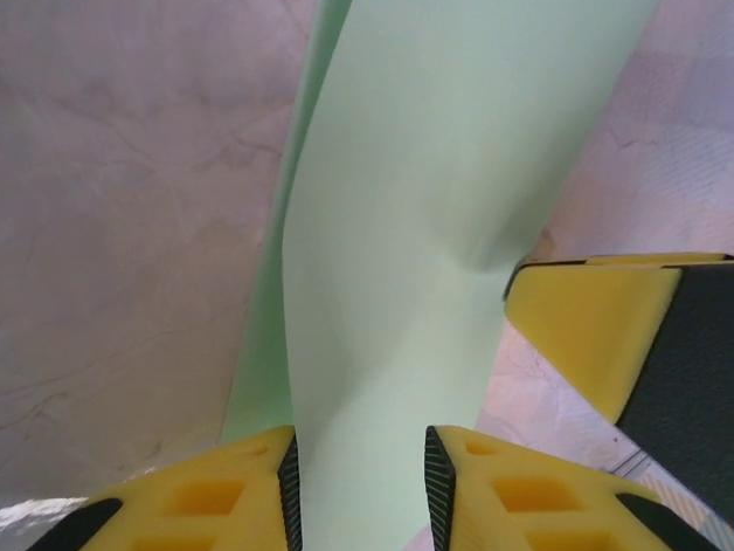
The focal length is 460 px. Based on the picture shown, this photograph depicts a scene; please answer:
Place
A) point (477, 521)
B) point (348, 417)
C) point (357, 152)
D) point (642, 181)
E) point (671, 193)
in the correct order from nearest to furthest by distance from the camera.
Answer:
point (477, 521), point (357, 152), point (348, 417), point (642, 181), point (671, 193)

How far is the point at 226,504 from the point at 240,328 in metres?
0.030

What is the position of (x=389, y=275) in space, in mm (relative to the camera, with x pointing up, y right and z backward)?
(0, 5, -109)

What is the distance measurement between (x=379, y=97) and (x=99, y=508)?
80 mm

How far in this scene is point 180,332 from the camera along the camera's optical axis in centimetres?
7.8

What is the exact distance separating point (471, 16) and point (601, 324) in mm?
72

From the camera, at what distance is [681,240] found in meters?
0.273

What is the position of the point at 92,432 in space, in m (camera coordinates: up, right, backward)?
(-0.026, -0.045, -0.075)

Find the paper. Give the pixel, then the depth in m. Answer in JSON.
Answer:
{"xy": [441, 170], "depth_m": 0.107}

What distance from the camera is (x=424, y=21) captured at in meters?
0.087

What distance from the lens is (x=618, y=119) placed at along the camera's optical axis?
157 mm

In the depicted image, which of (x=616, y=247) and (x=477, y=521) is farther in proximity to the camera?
(x=616, y=247)

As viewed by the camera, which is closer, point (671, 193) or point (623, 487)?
point (623, 487)

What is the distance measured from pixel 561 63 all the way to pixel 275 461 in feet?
0.389

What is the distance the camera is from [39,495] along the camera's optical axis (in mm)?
73

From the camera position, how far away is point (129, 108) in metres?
0.060

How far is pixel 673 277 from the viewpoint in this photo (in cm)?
9.2

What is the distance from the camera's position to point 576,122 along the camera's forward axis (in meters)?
0.139
